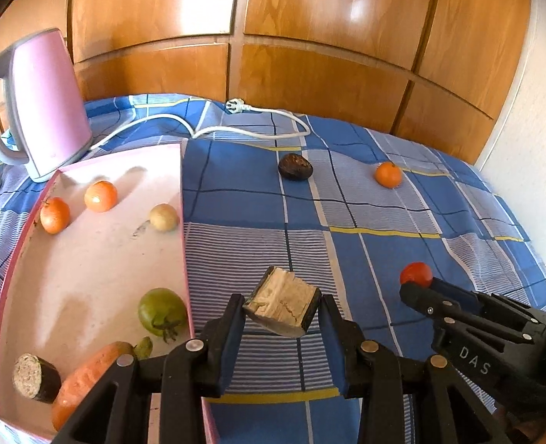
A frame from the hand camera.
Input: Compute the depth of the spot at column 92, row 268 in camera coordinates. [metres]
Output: 0.162 metres.
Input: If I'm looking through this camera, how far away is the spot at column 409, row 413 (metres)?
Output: 0.109 metres.
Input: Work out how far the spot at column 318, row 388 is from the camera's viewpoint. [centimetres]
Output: 12.6 centimetres.
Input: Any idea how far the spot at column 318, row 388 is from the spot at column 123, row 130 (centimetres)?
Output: 46.4 centimetres.
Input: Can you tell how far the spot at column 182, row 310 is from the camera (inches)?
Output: 5.1 inches.
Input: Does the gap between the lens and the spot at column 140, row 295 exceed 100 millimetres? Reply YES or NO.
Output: YES.
